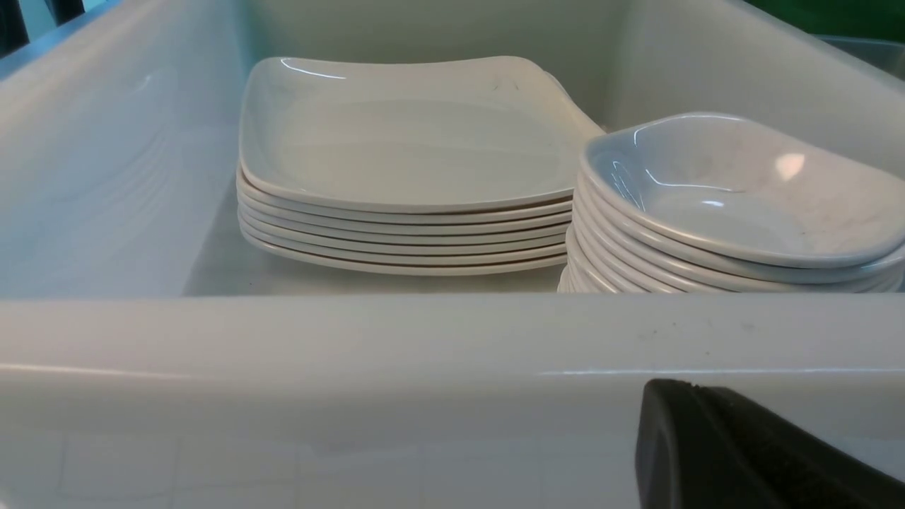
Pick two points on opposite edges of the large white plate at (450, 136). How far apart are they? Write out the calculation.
Actual span ≈ 23.6 cm
Opposite edges: (240, 136), (599, 134)
Span in the image = √((599 - 240)² + (136 - 134)²) = 359 px
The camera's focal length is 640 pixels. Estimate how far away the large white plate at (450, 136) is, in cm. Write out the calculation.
Distance from the camera = focal length · actual span / span in the image = 640 · 23.6 / 359 = 42.1 cm
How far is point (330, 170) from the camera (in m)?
0.407
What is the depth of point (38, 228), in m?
0.242
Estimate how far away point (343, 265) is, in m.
0.364
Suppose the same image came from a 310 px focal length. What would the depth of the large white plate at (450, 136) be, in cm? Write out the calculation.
Distance from the camera = focal length · actual span / span in the image = 310 · 23.6 / 359 = 20.4 cm
